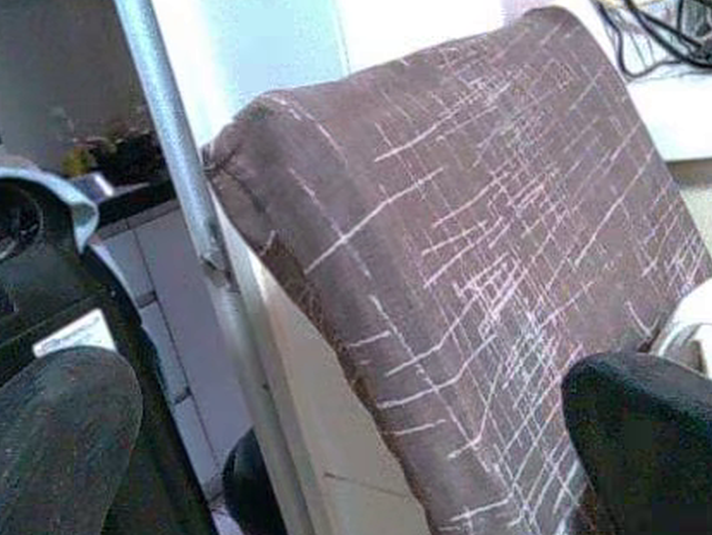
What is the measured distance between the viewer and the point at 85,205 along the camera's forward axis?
1.547 feet

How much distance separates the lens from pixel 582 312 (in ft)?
1.31

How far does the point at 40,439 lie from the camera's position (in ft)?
0.22

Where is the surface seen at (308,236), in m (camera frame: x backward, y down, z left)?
(-0.291, -0.012, 0.021)

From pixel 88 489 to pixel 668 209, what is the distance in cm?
48.9

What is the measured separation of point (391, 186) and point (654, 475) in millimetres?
238

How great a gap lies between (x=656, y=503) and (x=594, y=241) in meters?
0.36

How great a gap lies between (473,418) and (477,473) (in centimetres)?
2.3

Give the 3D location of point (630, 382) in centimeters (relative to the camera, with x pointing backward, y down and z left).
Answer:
(-8.6, 1.4, -3.3)

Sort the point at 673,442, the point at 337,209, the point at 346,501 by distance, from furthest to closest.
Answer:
the point at 346,501, the point at 337,209, the point at 673,442

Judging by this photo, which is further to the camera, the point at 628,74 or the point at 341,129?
the point at 628,74

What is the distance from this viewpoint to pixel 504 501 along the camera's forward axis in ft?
0.95

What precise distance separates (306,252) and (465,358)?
0.08m

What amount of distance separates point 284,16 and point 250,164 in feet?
0.54

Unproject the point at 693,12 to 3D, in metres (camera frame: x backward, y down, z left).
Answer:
(-0.719, -0.247, -0.327)

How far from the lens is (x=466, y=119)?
1.268 feet

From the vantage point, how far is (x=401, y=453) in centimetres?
29.7

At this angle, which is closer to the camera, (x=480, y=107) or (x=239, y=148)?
(x=239, y=148)

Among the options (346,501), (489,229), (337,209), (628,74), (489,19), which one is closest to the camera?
(337,209)

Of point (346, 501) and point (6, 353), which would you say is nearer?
point (6, 353)

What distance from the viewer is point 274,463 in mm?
601

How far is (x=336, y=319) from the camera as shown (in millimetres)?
294

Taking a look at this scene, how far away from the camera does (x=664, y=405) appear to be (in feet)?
0.26
